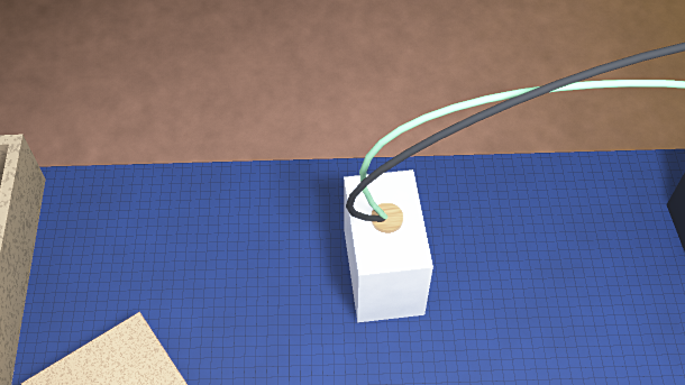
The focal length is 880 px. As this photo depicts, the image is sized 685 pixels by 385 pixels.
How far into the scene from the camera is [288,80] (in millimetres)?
1773

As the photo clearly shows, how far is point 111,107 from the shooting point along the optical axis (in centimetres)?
173.6

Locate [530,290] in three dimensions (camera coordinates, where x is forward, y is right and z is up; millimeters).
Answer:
(814, 174, -90)

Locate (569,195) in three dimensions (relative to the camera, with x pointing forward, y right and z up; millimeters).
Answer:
(871, 224, -3)

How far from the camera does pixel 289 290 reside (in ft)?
2.674

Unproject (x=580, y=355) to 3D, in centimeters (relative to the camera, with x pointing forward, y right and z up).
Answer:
(77.9, 21.0, -14.4)

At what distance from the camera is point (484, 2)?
1.890m

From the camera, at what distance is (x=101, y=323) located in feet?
2.614

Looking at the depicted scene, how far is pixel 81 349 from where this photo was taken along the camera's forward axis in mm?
759

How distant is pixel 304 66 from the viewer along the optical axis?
179.2 cm

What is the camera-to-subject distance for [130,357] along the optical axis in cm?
75.5

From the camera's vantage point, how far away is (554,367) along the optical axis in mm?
773
